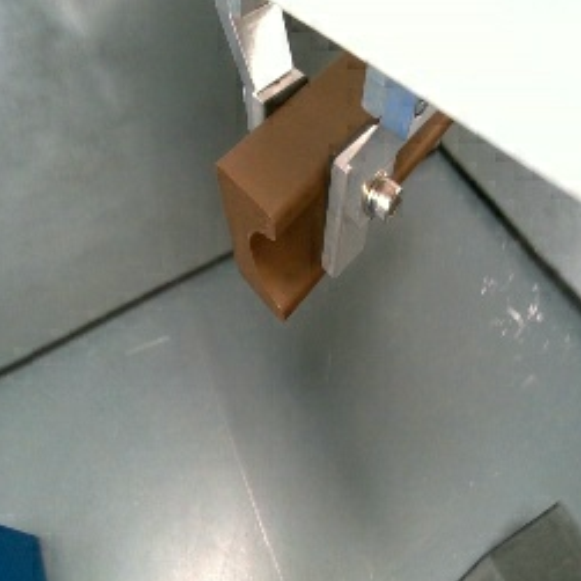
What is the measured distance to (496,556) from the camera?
0.187 meters

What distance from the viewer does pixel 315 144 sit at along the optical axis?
0.412 ft

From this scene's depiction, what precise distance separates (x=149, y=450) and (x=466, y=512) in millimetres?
187

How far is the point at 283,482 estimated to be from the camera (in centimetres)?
21.0

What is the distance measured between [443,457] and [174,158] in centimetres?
22.7

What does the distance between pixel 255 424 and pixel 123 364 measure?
9.5 centimetres

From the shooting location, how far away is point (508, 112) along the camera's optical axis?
6.2 cm

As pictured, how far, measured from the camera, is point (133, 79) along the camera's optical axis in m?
0.235

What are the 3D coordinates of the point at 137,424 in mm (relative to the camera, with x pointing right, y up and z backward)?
(-96, -63, -224)

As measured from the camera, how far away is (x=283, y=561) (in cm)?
19.3

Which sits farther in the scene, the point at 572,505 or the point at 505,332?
the point at 505,332

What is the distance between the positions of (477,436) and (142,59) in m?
0.280

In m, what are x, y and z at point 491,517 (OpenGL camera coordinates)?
(0.114, -0.096, -0.204)

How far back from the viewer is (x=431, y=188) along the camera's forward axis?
12.46 inches

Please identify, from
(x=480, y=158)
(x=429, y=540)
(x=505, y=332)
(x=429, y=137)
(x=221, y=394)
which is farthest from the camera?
(x=480, y=158)

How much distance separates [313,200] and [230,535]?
0.151 m

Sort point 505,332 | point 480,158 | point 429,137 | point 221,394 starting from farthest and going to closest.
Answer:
point 480,158, point 505,332, point 221,394, point 429,137

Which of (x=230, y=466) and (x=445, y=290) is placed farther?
(x=445, y=290)

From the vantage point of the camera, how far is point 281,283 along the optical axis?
5.85 inches

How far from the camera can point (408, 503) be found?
0.206 m

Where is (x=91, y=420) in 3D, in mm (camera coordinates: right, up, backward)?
(-125, -61, -224)

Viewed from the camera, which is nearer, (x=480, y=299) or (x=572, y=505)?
(x=572, y=505)
